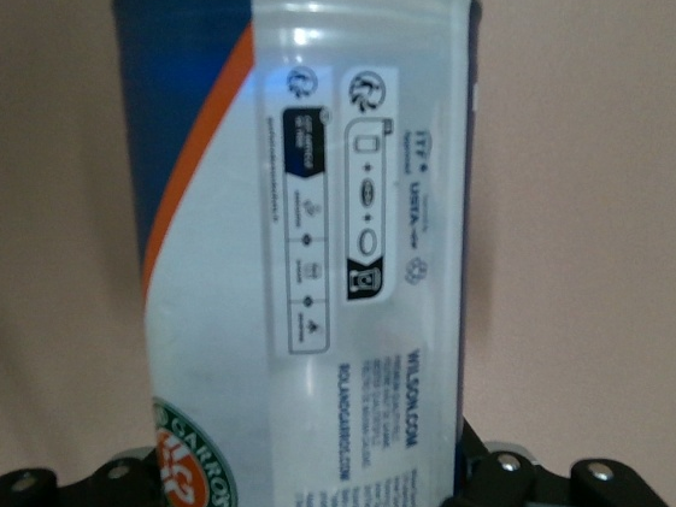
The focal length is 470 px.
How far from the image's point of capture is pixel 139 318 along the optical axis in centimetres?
18.2

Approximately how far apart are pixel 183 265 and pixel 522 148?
13.7 cm

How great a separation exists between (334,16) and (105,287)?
0.146 m

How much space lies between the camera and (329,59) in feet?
0.248

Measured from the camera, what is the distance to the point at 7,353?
0.603 ft

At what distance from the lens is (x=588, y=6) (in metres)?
0.165

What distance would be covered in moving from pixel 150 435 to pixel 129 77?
0.493 ft

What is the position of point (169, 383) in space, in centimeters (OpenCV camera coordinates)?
(-3.2, 2.5, 9.1)

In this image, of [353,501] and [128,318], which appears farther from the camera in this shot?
[128,318]

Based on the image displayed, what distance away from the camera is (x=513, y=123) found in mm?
171

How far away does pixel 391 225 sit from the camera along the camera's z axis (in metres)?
0.084

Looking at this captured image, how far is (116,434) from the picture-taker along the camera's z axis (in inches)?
7.37

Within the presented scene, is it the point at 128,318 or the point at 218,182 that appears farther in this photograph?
the point at 128,318

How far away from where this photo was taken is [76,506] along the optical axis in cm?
10.6

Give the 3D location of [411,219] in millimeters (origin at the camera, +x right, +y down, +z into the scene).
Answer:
(14, -6, 85)

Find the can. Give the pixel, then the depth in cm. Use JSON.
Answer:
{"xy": [310, 252], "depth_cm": 8.2}
